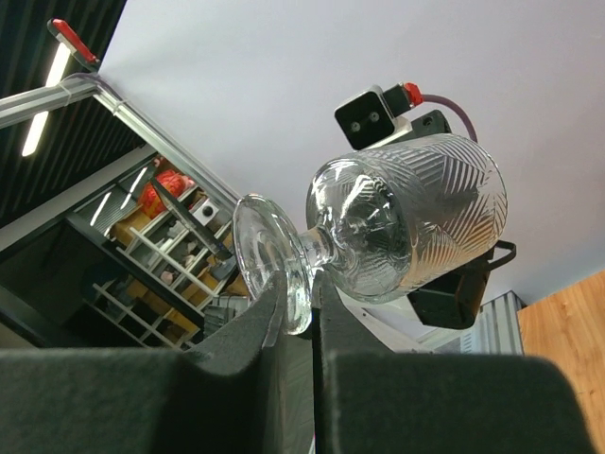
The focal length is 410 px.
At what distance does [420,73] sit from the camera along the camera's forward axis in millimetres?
652

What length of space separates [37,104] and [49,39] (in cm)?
224.4

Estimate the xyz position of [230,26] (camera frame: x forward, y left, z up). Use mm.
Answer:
(706, 124, 349)

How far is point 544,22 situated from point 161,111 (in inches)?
27.59

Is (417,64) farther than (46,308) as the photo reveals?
No

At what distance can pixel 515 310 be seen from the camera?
77.6cm

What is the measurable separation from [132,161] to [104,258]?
118.5 centimetres

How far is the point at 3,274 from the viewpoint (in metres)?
4.074

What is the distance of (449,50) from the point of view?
621 millimetres

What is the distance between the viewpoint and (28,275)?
4280 millimetres

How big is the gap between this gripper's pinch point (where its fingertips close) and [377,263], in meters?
0.031

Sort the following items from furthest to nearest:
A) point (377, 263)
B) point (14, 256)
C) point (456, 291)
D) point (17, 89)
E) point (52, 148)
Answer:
point (14, 256) > point (52, 148) > point (17, 89) > point (456, 291) > point (377, 263)

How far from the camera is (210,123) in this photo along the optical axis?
2.708ft

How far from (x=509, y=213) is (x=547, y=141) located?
0.145 meters

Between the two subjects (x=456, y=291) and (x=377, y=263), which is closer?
(x=377, y=263)

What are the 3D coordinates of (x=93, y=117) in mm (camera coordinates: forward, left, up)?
(4007, 2023, 1059)

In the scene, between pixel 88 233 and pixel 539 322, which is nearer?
pixel 539 322

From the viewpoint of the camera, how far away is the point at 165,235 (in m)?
4.676

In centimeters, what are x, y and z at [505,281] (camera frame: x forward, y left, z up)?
(81.2, -41.7, -11.1)

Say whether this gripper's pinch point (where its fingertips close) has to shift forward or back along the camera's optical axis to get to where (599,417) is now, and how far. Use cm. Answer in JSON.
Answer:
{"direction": "forward", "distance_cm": 36.6}

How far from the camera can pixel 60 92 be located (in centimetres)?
76.5

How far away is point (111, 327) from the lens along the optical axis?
475.9 centimetres

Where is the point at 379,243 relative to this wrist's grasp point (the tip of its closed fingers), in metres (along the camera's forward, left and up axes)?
(0.008, -0.029, 0.012)

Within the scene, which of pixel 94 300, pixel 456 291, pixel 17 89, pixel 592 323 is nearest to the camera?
pixel 456 291

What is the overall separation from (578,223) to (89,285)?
4969 mm

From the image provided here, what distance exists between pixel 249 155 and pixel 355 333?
0.779 metres

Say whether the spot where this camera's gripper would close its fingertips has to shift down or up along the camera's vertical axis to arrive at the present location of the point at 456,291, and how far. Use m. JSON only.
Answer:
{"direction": "down", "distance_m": 0.041}
